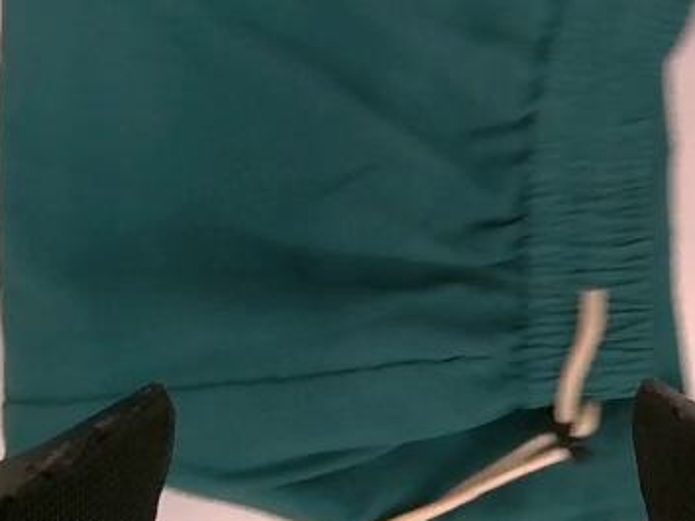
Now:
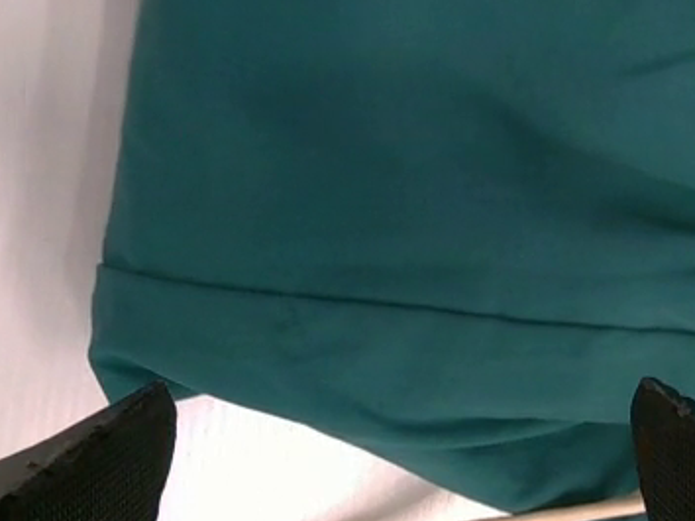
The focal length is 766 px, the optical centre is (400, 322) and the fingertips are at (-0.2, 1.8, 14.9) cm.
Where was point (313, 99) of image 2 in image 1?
[113, 267]
